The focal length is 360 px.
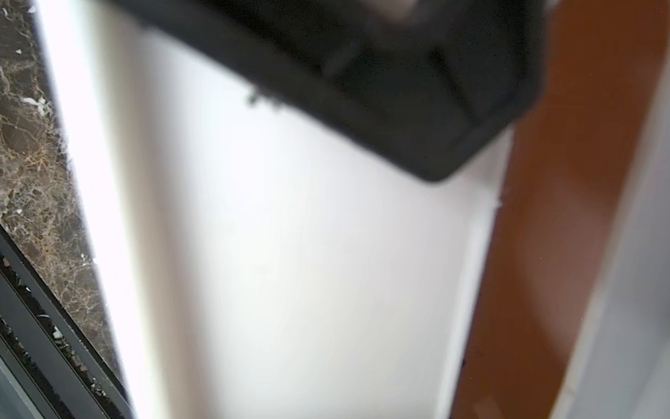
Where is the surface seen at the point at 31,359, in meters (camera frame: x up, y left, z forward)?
(-0.111, 0.241, 0.274)

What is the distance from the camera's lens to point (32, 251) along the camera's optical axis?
283 mm

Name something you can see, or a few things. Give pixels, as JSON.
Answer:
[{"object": "white lid strip", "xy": [310, 277]}]

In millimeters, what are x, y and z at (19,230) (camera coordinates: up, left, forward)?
(-16, 258, 285)

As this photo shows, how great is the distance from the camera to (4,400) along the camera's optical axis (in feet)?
0.88

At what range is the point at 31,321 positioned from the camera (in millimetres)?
276

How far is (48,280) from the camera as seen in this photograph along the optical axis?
279 mm

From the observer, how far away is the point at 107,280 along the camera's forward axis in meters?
0.04

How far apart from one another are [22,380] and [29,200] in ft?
0.44

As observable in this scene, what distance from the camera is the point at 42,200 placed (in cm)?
28.7

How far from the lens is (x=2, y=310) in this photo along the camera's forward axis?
0.28m

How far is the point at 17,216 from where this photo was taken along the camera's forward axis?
286 millimetres

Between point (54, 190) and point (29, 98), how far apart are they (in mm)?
79
